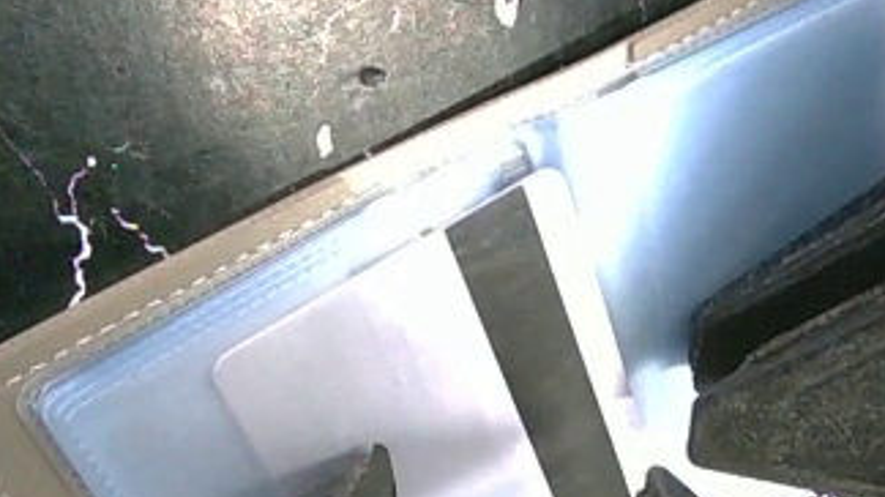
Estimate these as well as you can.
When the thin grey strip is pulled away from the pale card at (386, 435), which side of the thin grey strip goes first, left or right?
right
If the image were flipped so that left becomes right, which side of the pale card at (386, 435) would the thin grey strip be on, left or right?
left
